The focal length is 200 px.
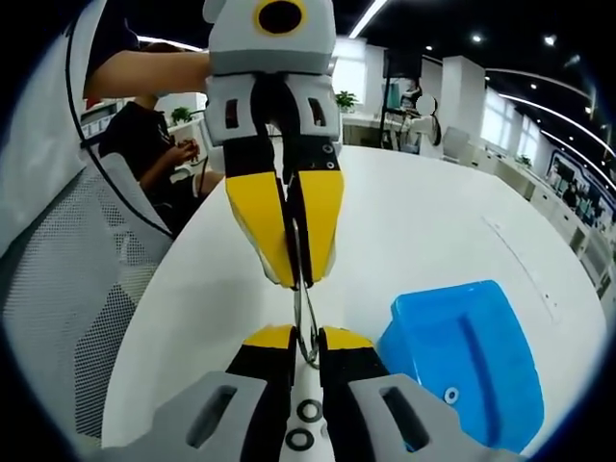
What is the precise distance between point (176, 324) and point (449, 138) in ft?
8.55

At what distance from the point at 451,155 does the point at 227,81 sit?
2527mm

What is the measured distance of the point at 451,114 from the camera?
2691mm

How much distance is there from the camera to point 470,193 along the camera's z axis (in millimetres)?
428

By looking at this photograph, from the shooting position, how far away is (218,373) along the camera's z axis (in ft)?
0.17

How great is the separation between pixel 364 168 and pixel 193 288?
456mm

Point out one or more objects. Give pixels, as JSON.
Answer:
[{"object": "container", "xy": [472, 356]}, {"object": "thin metal tweezers", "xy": [301, 297]}]

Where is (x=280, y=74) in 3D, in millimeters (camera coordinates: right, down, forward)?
(-19, -105, 101)

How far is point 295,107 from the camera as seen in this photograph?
0.10 m

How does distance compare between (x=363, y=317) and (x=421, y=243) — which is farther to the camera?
(x=421, y=243)

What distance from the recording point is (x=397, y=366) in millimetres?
111

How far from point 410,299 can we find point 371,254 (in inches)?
4.48

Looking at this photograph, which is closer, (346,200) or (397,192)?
(346,200)

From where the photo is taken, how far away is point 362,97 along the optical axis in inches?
131.78

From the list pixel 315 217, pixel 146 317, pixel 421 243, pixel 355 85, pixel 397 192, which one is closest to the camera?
pixel 315 217

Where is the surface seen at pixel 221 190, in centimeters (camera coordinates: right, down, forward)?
(-17.2, -9.0, 36.6)

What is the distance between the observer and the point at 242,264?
0.22m

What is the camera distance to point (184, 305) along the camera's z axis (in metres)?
0.17
